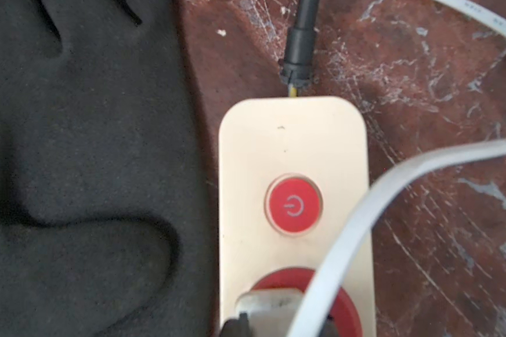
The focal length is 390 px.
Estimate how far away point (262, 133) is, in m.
0.12
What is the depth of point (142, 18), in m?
0.15
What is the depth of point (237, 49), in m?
0.15
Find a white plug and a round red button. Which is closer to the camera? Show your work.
White plug: at (265, 306), depth ≈ 9.3 cm
Round red button: at (293, 205), depth ≈ 11.7 cm
Depths: 9.3 < 11.7
Answer: white plug
